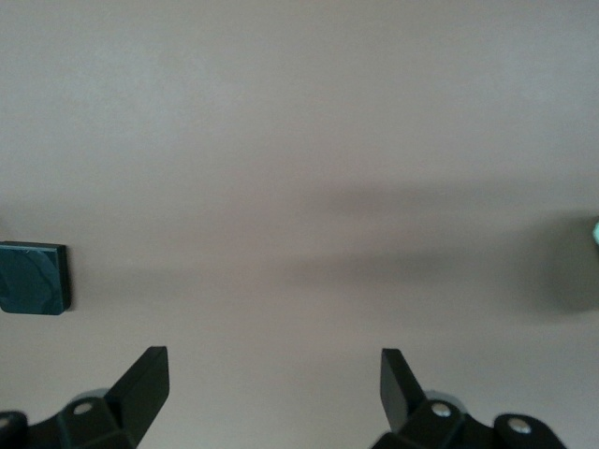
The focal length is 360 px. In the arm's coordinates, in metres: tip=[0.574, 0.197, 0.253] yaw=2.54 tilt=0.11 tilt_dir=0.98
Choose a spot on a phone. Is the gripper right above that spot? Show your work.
Phone: pixel (35, 277)
Spot straight below the gripper: (289, 227)
Offset right in the image ≈ -0.290 m
Offset up in the image ≈ -0.051 m
Image right, in the arm's axes = (cos(yaw), sin(yaw)) = (cos(2.54), sin(2.54)) = (-0.824, 0.566)
Image up, in the arm's axes = (-sin(yaw), cos(yaw)) = (-0.566, -0.824)
Move = offset right × image right + offset up × image up = -0.290 × (-0.824, 0.566) + (-0.051) × (-0.566, -0.824) = (0.268, -0.122) m
New position = tip + move = (0.574, 0.197) + (0.268, -0.122) = (0.842, 0.075) m
Distance to move = √(0.268² + (-0.122)²) = 0.294 m
Lined up (within 0.02 m)? 0.294 ≥ 0.02, so no
